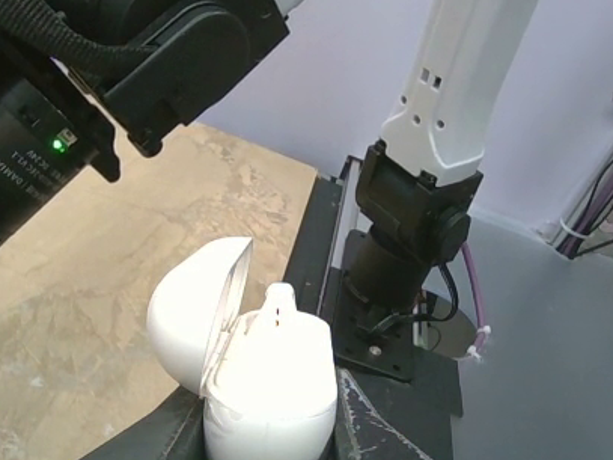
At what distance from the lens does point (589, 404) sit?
50.3cm

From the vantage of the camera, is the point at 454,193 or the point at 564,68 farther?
the point at 564,68

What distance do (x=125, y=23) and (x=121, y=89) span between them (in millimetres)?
21

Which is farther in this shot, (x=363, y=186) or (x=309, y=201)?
(x=309, y=201)

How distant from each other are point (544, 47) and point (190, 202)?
434 mm

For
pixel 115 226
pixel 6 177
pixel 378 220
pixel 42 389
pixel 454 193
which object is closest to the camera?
pixel 6 177

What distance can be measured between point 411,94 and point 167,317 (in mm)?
338

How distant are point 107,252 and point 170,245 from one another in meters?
0.057

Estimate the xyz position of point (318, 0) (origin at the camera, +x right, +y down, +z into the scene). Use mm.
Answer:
(14, -259, 691)

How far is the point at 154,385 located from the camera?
376 mm

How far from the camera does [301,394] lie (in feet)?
0.329

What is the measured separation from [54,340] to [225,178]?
301 mm

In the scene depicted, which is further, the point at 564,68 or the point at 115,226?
the point at 564,68

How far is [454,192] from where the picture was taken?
42.9cm

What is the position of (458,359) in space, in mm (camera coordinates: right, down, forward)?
(130, 111, 495)

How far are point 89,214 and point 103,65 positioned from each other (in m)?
0.339

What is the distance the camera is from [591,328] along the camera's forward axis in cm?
62.0

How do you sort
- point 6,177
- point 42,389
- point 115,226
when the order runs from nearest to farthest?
1. point 6,177
2. point 42,389
3. point 115,226

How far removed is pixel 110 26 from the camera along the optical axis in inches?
7.79

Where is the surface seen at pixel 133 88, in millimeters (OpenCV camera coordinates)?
(-57, -46, 197)

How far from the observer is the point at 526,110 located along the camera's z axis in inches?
28.13

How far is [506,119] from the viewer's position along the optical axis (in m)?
0.723

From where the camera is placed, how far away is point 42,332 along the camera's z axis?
1.246 feet
